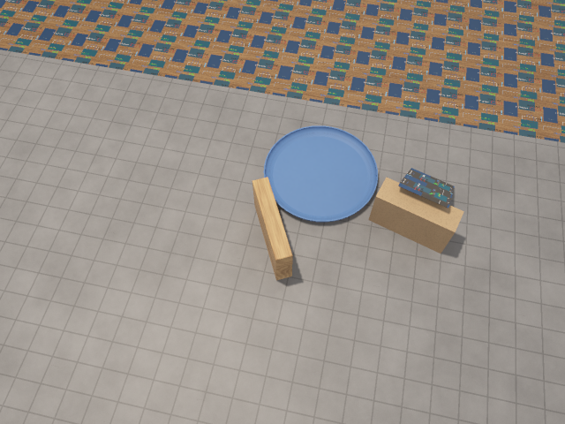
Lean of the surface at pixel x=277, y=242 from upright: 90 degrees
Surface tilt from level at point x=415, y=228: 90 degrees
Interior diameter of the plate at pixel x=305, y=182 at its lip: 6.7 inches
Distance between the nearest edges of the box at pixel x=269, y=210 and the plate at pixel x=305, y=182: 0.2 inches
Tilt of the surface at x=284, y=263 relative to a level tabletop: 90 degrees
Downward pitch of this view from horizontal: 61 degrees
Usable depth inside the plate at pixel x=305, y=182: 0.4 inches
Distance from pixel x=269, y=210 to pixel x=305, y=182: 4.8 inches
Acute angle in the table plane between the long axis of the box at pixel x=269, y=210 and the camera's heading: 15 degrees
